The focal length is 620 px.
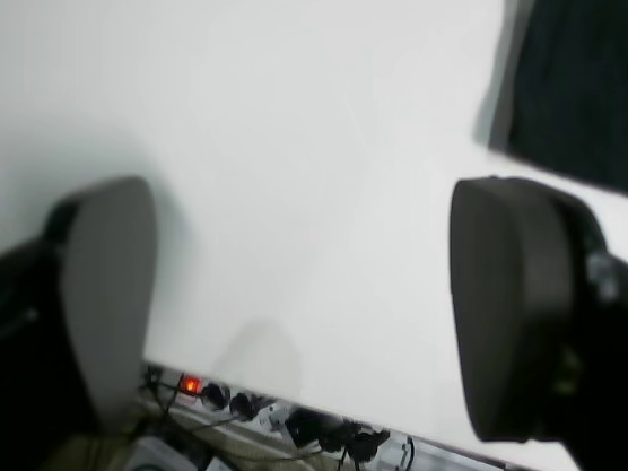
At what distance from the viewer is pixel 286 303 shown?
21.0 cm

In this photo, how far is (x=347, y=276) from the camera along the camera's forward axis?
0.210 m

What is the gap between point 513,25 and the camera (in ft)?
0.739

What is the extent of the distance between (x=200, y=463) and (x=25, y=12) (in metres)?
0.710

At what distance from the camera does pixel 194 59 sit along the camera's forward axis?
0.231m

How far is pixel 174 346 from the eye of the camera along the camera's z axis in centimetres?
20.8

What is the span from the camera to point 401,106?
223 millimetres

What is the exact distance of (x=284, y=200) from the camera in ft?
0.716

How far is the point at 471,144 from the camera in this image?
0.217 meters

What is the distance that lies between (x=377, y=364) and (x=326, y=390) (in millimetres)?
19

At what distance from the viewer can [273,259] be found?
8.40 inches

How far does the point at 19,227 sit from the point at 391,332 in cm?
13.7

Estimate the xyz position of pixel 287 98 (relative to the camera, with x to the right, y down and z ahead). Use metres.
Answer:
(-0.010, -0.051, 0.227)

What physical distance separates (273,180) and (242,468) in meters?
0.725

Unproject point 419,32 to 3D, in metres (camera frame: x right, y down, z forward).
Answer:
(0.039, -0.076, 0.228)

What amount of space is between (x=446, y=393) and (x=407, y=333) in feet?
0.074

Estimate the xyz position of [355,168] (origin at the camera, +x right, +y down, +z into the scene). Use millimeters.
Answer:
(15, -24, 219)

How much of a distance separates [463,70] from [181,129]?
0.348ft
